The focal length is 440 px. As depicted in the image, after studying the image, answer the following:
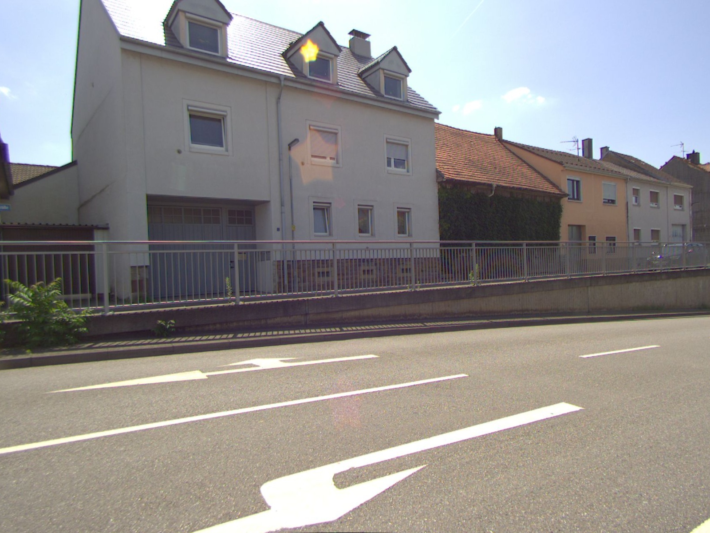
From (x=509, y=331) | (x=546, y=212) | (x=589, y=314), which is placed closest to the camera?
(x=509, y=331)

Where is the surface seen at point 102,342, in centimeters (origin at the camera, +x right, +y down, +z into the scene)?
(-458, 133, 782)

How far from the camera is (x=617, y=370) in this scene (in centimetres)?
699

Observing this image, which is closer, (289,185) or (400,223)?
(289,185)

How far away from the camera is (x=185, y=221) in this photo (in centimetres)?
1587

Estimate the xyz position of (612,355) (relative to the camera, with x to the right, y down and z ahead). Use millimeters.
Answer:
(4809, 1592, 8263)

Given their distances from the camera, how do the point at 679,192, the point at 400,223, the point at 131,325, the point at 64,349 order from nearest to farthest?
the point at 64,349
the point at 131,325
the point at 400,223
the point at 679,192

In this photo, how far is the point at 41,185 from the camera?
18.9 m

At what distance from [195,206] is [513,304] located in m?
11.7

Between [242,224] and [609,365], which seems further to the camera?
[242,224]

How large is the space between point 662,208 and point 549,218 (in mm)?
17761

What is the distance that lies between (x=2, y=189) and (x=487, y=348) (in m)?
17.9

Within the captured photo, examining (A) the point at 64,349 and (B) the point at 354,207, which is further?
(B) the point at 354,207

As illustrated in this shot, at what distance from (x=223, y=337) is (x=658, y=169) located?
1823 inches

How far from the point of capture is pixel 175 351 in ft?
24.6

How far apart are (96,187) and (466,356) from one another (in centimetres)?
1496

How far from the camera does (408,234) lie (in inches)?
799

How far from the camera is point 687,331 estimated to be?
12115 millimetres

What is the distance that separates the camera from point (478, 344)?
29.7 ft

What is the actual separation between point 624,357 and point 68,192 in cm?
2173

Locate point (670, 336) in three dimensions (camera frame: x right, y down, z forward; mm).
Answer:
(7853, 1667, 11016)

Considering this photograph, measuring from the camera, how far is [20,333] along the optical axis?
7058 millimetres

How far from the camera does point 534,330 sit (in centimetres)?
1148
